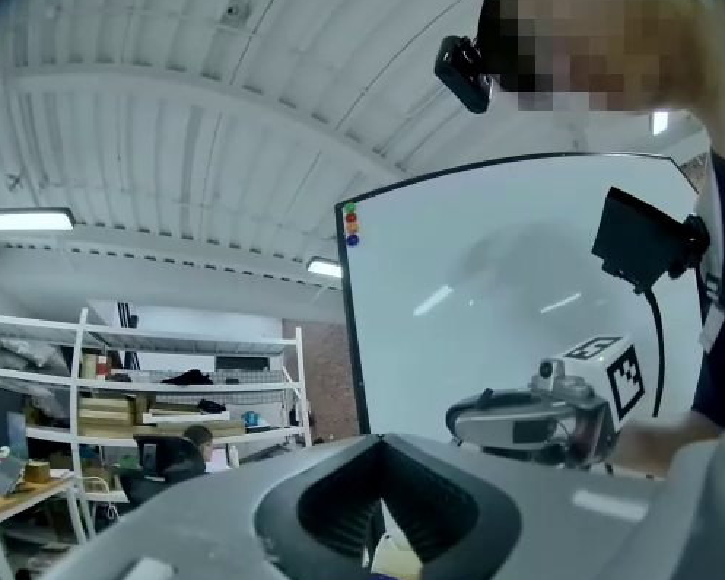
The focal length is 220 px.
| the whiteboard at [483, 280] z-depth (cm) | 35.5 |
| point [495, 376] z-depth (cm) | 29.2 |
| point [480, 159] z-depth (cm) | 156.5 |
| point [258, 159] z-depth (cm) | 138.8 |
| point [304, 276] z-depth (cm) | 256.8 |
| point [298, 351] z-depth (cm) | 192.6 |
